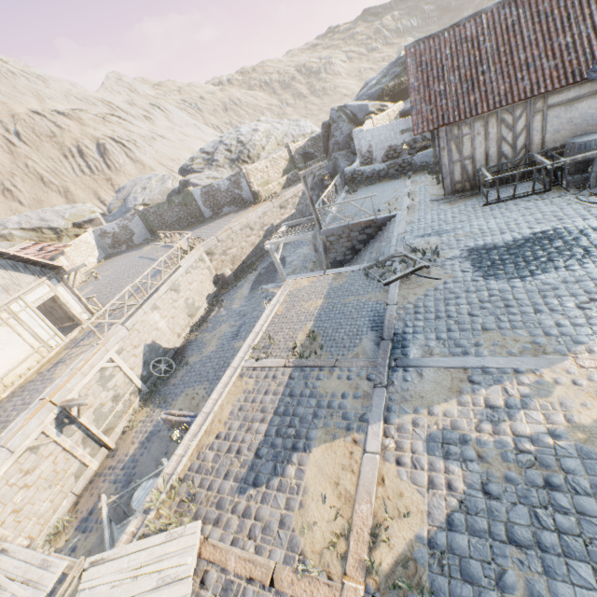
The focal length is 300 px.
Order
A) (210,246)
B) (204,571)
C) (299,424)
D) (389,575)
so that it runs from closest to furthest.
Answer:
(389,575) → (204,571) → (299,424) → (210,246)

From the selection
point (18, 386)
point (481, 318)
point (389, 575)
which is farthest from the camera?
point (18, 386)

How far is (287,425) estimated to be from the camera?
6.39 metres

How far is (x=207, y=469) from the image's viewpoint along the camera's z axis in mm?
6203

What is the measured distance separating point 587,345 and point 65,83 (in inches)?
4290

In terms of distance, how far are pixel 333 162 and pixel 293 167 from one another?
4.71 m

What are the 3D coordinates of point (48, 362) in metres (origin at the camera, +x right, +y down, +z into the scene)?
(-11.65, 2.98, 13.94)

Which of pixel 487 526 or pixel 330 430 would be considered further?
pixel 330 430

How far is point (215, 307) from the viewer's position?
20281 millimetres

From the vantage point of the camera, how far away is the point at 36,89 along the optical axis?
216 ft

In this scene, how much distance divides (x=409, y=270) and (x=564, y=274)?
3.64m

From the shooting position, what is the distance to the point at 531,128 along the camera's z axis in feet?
36.2

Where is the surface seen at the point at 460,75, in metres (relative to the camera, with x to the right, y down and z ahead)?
(6.33, -8.74, 11.68)

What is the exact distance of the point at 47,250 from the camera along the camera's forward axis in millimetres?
23906

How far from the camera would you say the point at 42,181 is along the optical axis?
48.7m

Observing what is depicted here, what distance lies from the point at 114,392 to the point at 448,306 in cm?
1392

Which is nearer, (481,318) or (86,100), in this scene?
(481,318)

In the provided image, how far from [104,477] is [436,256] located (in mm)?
14525

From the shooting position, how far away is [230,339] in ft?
53.5

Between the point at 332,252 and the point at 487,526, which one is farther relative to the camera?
the point at 332,252

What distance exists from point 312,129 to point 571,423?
3907 cm

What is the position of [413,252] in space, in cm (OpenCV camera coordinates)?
(401, -161, 1038)

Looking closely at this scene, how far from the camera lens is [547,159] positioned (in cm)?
1106
